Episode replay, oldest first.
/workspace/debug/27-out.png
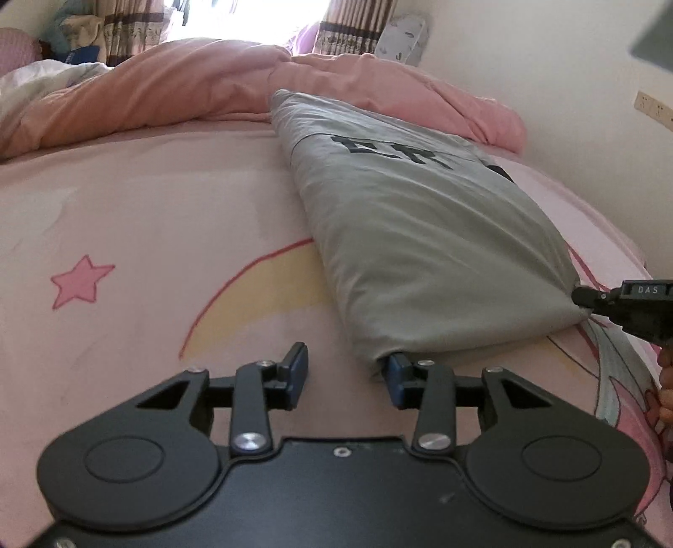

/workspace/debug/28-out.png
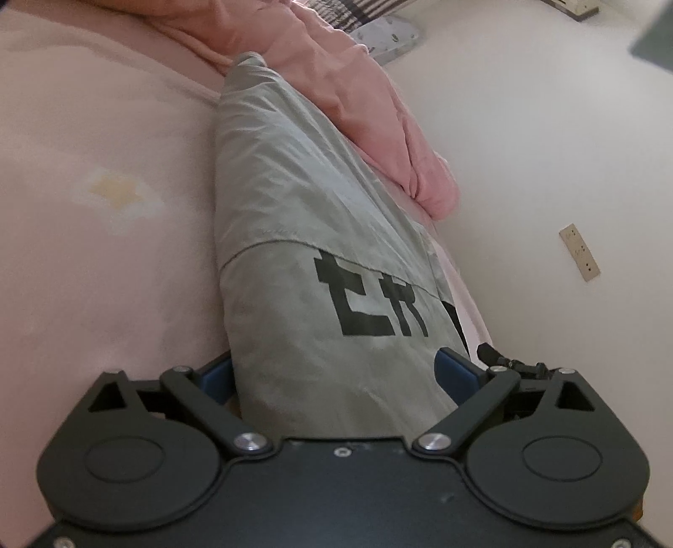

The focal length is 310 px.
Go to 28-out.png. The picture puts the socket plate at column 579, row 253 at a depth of 107.0 cm.
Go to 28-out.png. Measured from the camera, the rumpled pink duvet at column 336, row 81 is 49.3 cm away.
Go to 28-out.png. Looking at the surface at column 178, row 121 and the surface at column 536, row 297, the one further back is the surface at column 536, row 297.
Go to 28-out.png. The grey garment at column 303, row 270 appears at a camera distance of 12.9 cm.
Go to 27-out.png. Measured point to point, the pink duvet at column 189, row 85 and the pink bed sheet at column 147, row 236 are 41.5 cm apart.
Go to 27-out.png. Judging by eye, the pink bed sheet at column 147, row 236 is 19.5 cm from the camera.
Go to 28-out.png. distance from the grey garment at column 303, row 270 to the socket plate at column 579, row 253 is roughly 139.7 cm
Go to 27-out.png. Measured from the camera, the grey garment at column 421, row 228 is 18.3 cm away.
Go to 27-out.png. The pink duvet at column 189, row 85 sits 43.1 cm from the camera.
